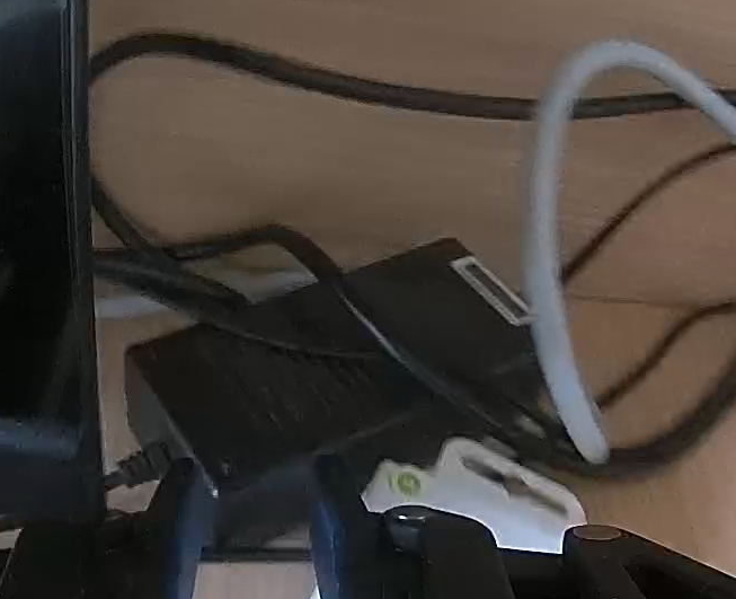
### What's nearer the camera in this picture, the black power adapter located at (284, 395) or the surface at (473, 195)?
the black power adapter located at (284, 395)

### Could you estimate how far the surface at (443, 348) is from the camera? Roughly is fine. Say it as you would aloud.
twenty-two centimetres

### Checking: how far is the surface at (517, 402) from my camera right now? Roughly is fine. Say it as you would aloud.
twenty-two centimetres

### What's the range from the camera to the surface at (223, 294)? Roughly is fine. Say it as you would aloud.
twenty-two centimetres

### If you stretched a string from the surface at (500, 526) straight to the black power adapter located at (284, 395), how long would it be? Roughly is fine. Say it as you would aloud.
six centimetres

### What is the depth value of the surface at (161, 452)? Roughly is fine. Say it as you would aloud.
twenty centimetres

